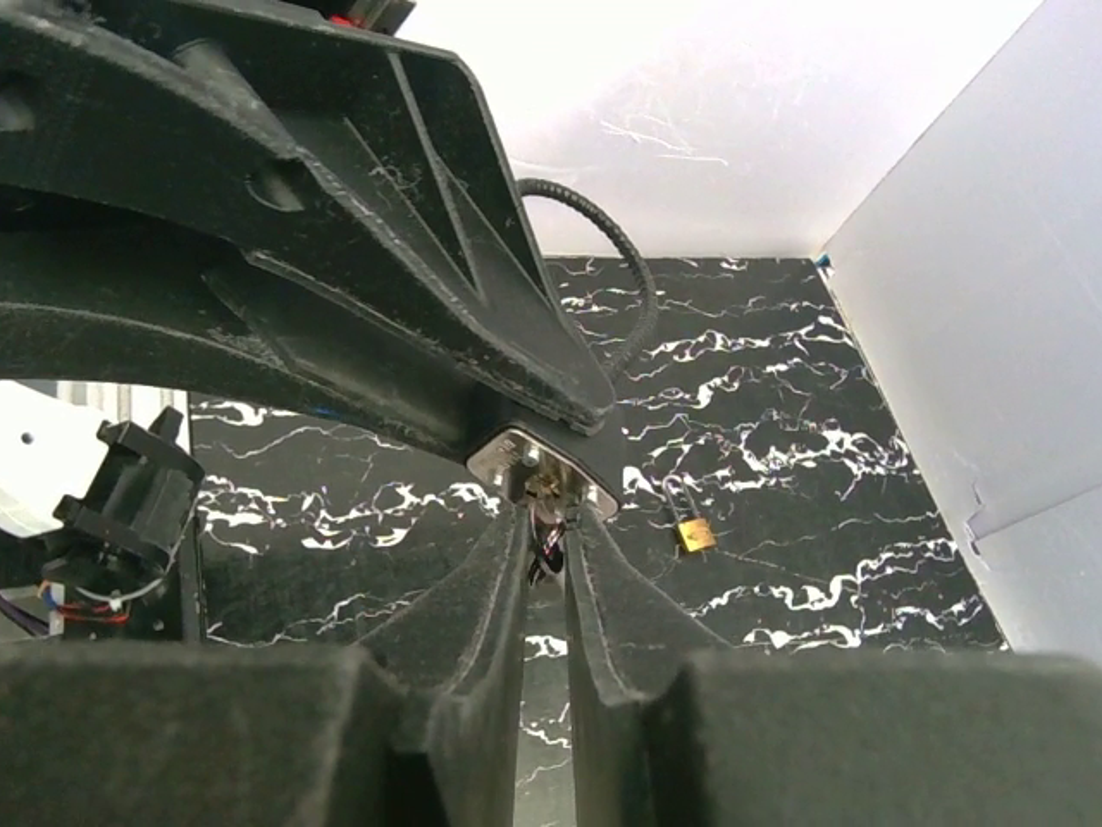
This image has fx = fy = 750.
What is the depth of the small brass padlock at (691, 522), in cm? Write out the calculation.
Physical size ≈ 7.4 cm
Endpoints: (676, 477), (701, 552)
Size in the image = √((701 - 676)² + (552 - 477)²) = 79 px
Distance from the camera = focal length × physical size / size in the image = 750 × 7.4 / 79 = 70.3 cm
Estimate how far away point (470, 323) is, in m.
0.13
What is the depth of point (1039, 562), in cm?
71.3
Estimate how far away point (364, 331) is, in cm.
15.0
